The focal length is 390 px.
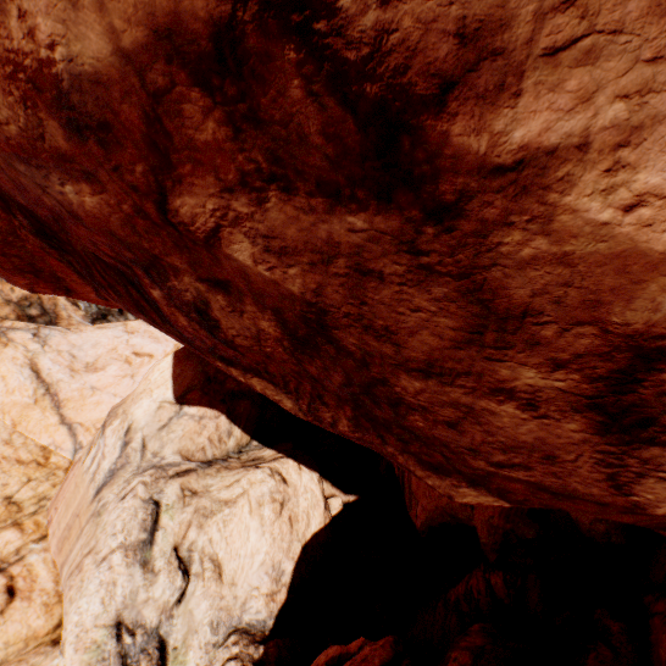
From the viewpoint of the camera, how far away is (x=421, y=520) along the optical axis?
11180 millimetres

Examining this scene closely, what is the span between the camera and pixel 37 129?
5.85 ft

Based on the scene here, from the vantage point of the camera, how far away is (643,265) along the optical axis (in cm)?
118

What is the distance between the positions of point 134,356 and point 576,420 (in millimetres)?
16530

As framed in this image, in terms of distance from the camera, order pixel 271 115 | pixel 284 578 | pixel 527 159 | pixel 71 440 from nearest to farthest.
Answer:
pixel 527 159, pixel 271 115, pixel 284 578, pixel 71 440

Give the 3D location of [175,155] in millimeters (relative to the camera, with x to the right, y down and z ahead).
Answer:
(-650, -734, 1649)

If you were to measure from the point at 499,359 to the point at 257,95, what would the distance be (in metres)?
1.42

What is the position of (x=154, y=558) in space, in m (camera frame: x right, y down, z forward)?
(-4.01, 5.08, 8.98)

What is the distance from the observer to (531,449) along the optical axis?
2207mm

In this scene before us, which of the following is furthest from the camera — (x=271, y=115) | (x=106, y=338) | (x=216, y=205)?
(x=106, y=338)

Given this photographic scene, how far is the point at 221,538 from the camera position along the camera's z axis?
32.0 feet

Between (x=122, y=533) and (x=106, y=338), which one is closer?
(x=122, y=533)

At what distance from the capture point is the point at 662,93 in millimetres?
944

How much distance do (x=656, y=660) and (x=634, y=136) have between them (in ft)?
24.4

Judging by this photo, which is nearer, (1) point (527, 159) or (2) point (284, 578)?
(1) point (527, 159)

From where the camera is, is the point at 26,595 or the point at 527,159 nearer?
the point at 527,159

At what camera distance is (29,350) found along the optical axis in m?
15.2

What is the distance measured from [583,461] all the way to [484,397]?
0.71 m

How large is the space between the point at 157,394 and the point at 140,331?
20.4 feet

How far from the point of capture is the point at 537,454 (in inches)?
87.6

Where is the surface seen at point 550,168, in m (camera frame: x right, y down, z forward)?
(0.63, -0.47, 1.10)

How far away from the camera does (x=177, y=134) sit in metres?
1.55

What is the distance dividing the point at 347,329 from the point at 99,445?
11853mm
